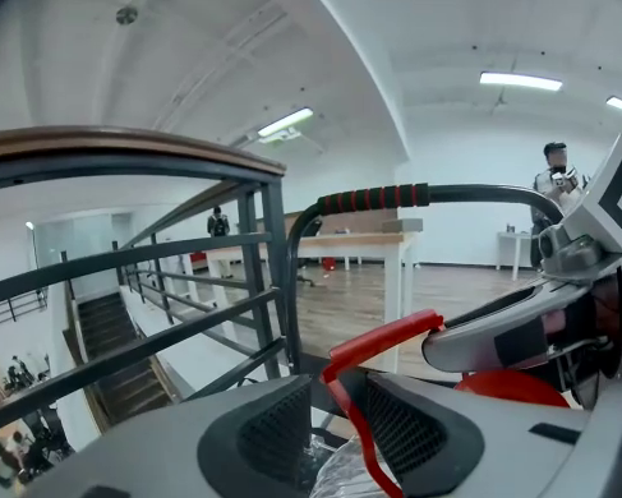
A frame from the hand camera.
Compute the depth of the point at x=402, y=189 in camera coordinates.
About 286 mm.
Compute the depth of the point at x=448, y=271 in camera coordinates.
About 2922 mm.
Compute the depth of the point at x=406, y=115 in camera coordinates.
About 3362 mm.
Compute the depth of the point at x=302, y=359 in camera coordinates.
About 359 mm.
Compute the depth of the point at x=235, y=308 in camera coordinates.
About 480 mm.
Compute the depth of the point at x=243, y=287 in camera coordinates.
About 769 mm.
